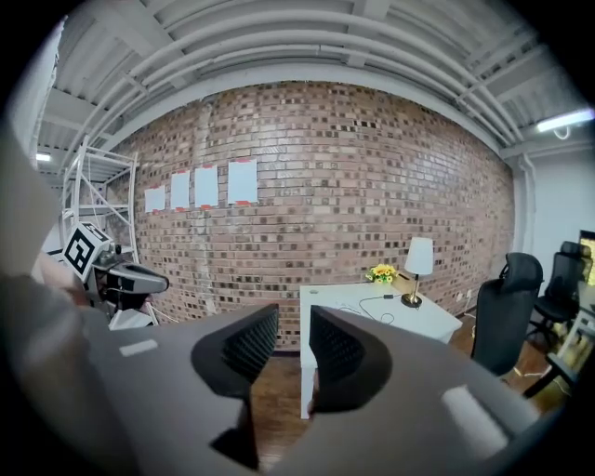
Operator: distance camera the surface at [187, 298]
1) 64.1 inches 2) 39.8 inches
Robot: 2)
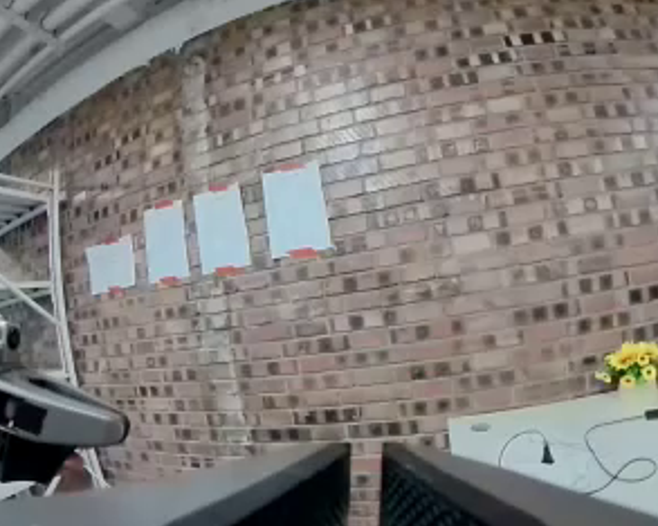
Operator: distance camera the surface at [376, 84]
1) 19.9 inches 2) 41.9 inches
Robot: 2)
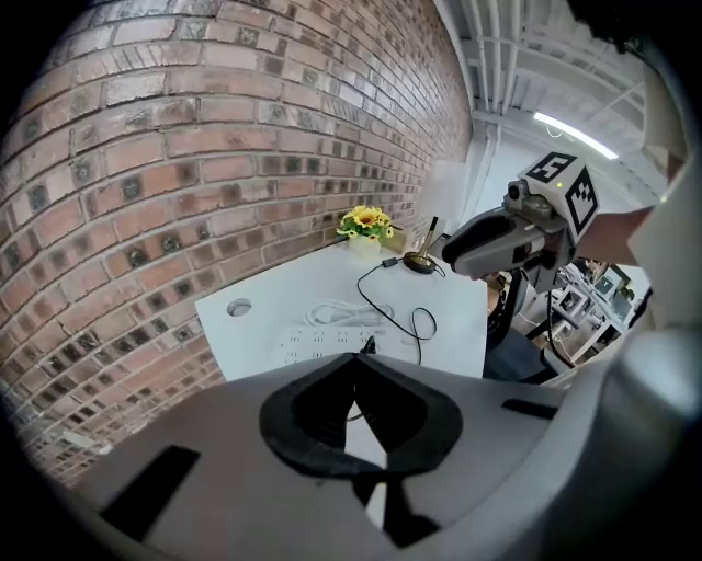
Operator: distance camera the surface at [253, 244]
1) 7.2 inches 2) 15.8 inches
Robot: 2)
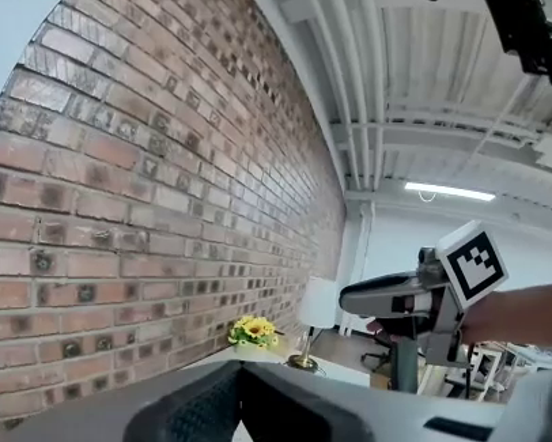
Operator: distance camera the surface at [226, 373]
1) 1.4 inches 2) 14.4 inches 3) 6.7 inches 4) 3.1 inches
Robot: 4)
